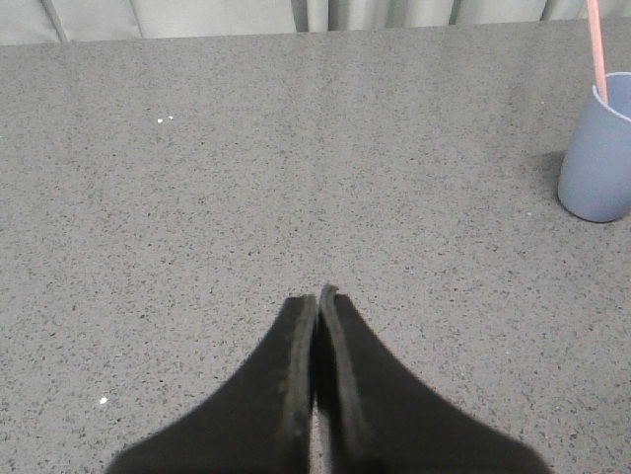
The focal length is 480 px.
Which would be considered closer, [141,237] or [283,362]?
[283,362]

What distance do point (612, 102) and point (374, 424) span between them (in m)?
0.419

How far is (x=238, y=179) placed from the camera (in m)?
0.438

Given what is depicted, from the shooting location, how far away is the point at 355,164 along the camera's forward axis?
18.01 inches

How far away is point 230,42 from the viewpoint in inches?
24.04

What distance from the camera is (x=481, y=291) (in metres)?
0.360

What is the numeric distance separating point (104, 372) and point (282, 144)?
0.844ft

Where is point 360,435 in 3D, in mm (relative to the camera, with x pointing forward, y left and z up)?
(64, -6, -29)

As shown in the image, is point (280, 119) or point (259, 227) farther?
point (280, 119)

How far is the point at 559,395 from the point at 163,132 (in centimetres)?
40.1

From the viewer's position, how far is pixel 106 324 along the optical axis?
1.085 feet

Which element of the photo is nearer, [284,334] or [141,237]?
[284,334]

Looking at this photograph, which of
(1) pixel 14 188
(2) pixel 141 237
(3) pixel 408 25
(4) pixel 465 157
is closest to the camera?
(2) pixel 141 237

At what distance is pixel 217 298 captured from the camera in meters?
0.348

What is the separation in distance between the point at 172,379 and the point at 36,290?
12.6cm

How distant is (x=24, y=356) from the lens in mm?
312

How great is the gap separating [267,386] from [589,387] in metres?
0.308

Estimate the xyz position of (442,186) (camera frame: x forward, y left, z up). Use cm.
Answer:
(44.0, -11.4, 2.6)

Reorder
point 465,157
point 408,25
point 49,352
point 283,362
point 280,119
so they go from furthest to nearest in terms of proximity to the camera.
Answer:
point 408,25 > point 280,119 > point 465,157 > point 49,352 > point 283,362

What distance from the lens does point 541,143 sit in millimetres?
489

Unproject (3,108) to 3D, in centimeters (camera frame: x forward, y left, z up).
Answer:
(49.9, 32.0, 10.9)

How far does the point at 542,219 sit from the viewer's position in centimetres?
41.4

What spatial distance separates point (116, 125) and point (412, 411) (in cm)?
48.2
